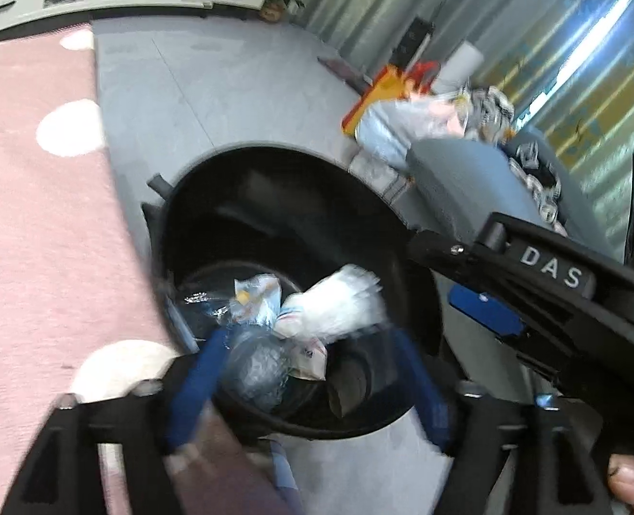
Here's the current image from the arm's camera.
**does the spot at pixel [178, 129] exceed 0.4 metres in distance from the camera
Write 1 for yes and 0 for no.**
1

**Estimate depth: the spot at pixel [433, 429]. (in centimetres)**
about 6.9 centimetres

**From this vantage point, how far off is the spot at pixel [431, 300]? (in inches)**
about 9.3 inches

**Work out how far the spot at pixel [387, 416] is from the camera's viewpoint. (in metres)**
about 0.166 metres

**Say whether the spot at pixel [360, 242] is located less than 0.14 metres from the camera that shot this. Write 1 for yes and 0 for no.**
0

